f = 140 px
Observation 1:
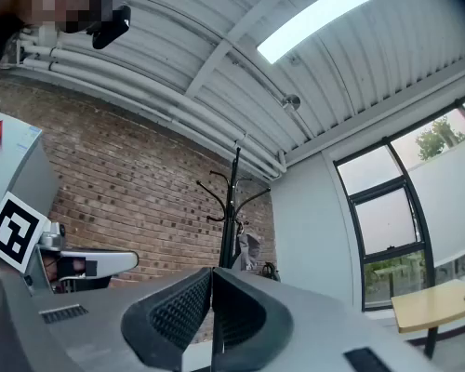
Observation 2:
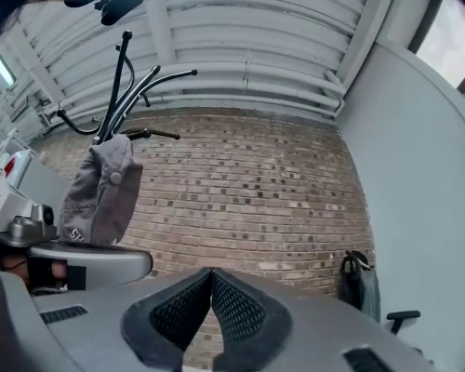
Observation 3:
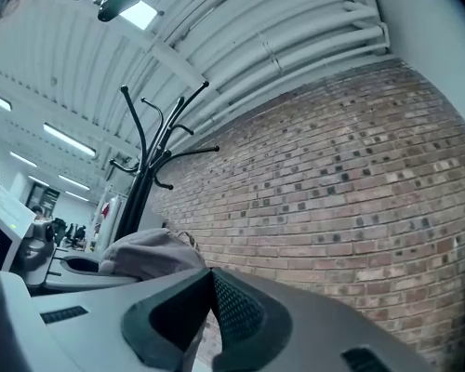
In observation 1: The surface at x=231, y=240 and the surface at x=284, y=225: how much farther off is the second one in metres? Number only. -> 1.50
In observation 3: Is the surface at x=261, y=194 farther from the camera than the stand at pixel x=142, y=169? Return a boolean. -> true
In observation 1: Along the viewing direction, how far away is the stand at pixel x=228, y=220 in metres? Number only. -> 0.68
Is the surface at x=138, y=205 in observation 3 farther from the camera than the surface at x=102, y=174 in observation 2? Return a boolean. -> true
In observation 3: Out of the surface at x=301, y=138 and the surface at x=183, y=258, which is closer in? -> surface at x=183, y=258
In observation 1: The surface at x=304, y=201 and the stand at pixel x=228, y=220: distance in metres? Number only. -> 1.76
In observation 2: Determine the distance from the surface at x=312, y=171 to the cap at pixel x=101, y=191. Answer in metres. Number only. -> 1.30
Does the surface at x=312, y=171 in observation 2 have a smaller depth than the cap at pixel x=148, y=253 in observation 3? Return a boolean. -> false
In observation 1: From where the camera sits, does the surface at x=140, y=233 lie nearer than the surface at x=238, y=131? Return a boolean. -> true
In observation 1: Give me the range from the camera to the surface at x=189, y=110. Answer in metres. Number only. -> 1.44
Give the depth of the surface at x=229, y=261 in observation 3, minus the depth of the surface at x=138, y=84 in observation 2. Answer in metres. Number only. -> 0.48
